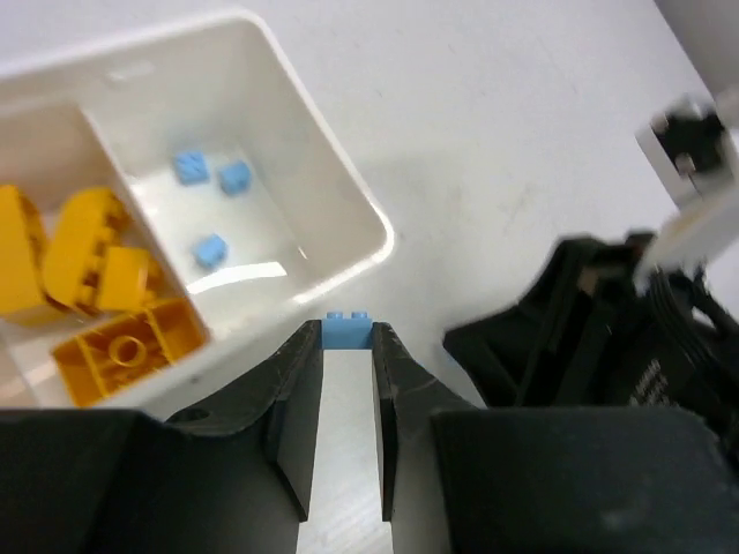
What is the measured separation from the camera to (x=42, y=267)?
21.0 cm

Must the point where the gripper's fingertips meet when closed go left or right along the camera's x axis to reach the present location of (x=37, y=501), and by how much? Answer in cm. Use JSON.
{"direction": "left", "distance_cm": 1.6}

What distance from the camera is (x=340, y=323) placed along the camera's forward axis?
0.474 feet

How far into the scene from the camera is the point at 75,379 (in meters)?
0.210

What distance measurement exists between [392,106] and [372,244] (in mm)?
171

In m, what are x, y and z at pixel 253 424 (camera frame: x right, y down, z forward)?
(-0.018, 0.021, 0.067)

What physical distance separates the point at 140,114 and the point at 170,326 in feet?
0.359

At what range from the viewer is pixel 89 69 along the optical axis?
0.627 ft

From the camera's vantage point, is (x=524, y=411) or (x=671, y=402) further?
(x=671, y=402)

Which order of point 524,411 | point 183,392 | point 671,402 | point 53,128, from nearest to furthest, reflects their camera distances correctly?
point 524,411, point 671,402, point 53,128, point 183,392

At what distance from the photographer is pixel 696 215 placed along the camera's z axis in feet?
0.525

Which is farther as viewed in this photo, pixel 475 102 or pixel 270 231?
pixel 475 102

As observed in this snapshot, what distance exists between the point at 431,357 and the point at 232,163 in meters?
0.179

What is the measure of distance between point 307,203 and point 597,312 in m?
0.155

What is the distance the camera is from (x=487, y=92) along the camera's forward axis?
1.227ft

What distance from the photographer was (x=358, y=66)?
0.341 metres

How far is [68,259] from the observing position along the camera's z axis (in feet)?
0.702

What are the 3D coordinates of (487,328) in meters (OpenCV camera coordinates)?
(0.064, 0.025, 0.249)

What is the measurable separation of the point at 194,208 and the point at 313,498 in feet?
0.603

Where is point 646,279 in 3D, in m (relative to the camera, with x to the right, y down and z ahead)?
(0.107, -0.001, 0.175)

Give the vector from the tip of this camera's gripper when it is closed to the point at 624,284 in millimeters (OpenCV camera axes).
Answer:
(101, -16, 19)

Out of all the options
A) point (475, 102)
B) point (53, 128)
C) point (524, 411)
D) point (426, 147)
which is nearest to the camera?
point (524, 411)

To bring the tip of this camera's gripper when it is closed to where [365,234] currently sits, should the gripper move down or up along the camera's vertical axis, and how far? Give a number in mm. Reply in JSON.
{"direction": "up", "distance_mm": 40}

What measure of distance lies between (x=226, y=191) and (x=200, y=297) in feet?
0.220

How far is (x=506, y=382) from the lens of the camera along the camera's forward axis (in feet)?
0.775

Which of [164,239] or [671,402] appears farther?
[164,239]

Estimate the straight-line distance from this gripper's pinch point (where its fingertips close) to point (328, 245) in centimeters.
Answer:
11.2
